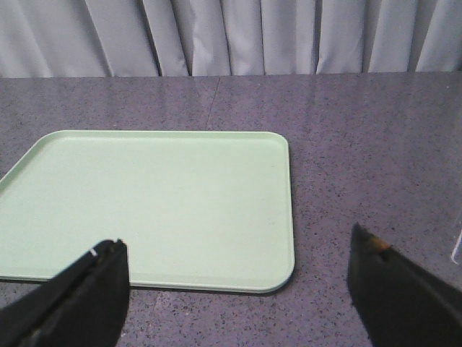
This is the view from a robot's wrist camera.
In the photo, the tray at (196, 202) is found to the left of the gripper.
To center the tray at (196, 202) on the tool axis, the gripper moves 4.4 centimeters to the left and 12.1 centimeters down.
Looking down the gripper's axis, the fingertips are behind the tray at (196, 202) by 28.8 centimeters.
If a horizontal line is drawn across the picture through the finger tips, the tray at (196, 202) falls above it.
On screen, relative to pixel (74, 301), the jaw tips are higher.
